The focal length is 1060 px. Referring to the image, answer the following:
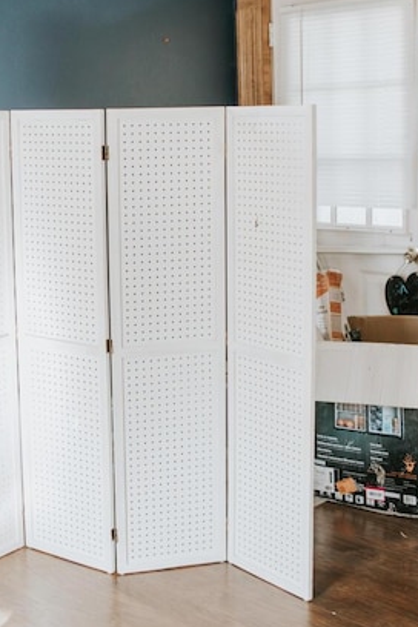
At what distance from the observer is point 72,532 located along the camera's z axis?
13.2 feet

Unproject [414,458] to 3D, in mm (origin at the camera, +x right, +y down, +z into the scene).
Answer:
(839, 599, 4477)

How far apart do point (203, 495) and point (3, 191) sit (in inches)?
53.6

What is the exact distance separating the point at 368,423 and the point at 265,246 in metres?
1.20

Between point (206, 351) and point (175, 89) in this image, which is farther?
point (175, 89)

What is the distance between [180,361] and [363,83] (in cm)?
206

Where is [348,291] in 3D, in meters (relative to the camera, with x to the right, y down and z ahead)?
(0.69, -0.11, 5.43)

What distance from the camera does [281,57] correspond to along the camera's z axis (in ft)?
18.2

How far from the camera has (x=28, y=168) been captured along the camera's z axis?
3.88 meters

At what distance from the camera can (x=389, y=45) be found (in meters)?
5.12

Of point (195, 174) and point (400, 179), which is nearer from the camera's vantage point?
point (195, 174)

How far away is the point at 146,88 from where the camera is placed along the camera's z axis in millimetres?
5336

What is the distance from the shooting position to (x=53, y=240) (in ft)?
12.7

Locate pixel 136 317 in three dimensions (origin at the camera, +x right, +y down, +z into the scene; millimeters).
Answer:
(-263, 14, 3795)

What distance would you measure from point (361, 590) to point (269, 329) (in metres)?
1.00

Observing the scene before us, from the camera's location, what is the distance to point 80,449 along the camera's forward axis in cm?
392

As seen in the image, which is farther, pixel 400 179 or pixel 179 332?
pixel 400 179

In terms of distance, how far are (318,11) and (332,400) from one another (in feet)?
6.69

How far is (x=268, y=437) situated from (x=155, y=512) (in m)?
0.53

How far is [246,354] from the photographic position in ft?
12.5

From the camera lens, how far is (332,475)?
4.68 metres
